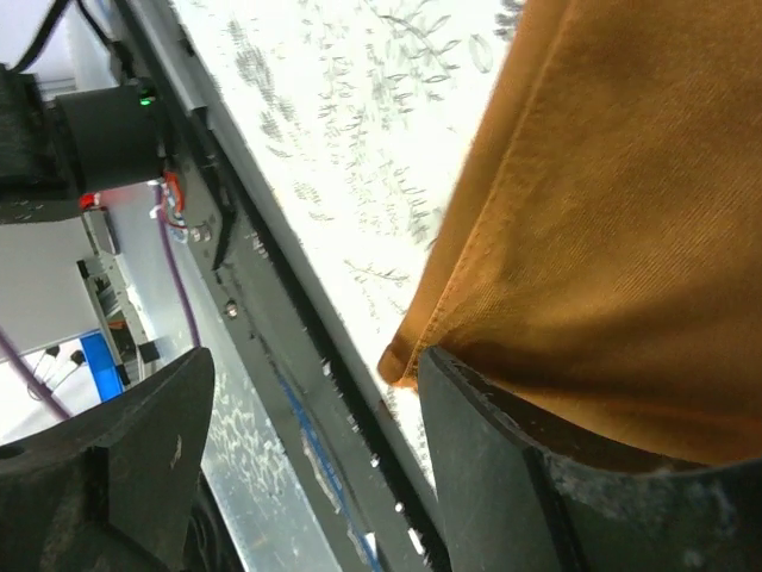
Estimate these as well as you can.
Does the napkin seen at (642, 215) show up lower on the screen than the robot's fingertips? no
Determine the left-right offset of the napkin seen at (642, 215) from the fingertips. 2.4 inches right
